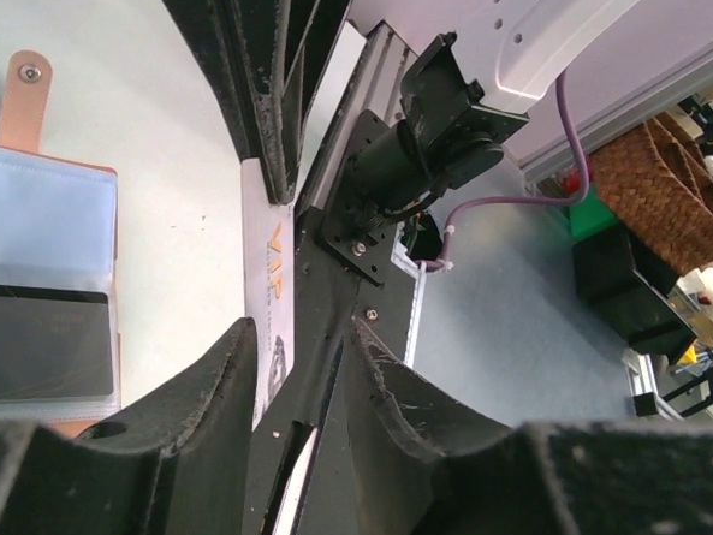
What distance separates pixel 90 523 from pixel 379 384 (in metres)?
0.060

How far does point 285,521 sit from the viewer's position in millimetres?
281

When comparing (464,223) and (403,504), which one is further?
(464,223)

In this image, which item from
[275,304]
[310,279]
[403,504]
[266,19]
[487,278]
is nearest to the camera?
[403,504]

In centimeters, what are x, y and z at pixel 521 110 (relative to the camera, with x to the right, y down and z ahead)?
(11.0, -10.7, 36.2)

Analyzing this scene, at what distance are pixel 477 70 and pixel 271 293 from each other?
0.807 ft

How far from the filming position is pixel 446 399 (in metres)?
0.090

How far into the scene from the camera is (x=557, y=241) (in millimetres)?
739

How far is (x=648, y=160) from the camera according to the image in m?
0.645

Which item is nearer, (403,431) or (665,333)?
(403,431)

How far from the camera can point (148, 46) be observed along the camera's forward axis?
0.366 metres

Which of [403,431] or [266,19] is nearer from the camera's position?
[403,431]

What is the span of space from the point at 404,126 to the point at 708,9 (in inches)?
16.68

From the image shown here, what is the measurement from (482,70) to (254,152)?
239mm

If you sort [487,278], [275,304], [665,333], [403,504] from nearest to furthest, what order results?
[403,504]
[275,304]
[487,278]
[665,333]

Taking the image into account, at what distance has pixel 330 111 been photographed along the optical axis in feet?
1.632

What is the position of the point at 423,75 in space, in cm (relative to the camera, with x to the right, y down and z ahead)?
(4.8, -14.0, 38.3)

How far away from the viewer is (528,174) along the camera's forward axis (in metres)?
0.773

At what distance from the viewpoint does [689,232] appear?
2.222ft

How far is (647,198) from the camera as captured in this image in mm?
656

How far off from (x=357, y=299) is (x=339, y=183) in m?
0.104

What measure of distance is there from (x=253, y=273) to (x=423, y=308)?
30.5cm

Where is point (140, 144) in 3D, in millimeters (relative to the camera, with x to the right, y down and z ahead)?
(-141, -80, 324)
